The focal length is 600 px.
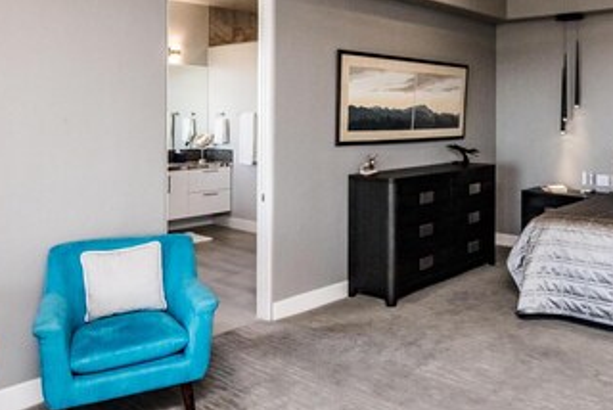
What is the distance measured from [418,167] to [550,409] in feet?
9.55

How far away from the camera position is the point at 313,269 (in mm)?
4926

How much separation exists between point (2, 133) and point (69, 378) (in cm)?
129

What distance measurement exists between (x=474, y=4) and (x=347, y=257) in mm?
2762

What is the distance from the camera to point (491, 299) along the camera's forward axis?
4.88m

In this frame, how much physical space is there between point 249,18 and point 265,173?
4.07 meters

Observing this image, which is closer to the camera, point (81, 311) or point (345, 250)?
point (81, 311)

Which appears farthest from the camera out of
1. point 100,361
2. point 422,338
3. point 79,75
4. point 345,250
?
point 345,250

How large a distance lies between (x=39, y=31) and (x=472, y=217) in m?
3.87

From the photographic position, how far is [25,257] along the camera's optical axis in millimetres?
3470

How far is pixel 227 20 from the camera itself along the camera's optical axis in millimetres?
8179

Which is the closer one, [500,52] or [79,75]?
[79,75]

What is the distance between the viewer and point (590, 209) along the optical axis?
4597 millimetres

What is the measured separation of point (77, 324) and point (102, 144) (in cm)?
99

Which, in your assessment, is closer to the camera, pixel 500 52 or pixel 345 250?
pixel 345 250

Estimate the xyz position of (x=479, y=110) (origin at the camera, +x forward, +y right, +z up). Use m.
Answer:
(6.45, 1.96, 1.06)

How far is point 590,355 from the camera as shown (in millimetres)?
3727

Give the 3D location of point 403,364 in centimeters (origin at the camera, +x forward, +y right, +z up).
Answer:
(375, 61, -96)

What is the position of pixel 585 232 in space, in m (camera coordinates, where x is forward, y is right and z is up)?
(4.13, 2.02, -0.21)

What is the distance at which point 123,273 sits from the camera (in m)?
3.43

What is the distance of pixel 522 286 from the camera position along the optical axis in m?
4.44

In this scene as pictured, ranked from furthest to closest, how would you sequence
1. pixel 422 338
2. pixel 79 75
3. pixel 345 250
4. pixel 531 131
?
pixel 531 131
pixel 345 250
pixel 422 338
pixel 79 75

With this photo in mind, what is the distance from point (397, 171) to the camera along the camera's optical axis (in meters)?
5.33
